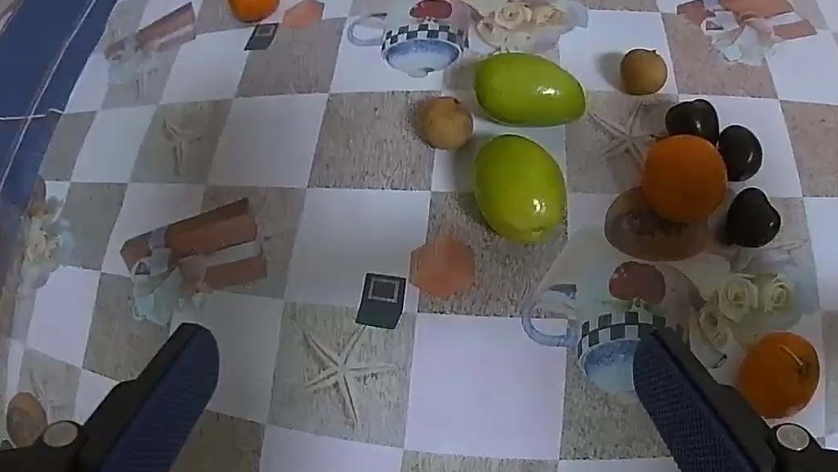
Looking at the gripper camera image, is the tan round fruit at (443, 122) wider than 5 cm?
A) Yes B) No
B
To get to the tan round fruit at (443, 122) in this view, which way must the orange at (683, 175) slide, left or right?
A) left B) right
A
